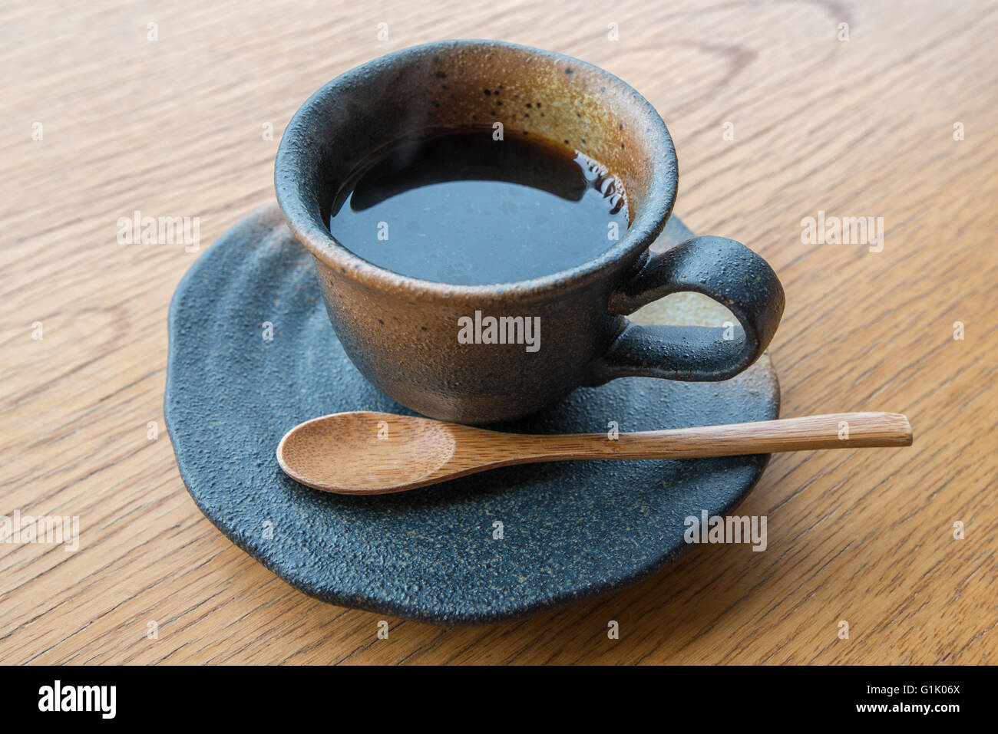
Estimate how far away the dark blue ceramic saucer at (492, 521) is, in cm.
36.3
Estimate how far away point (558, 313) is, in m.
0.358
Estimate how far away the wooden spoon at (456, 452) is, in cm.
36.6
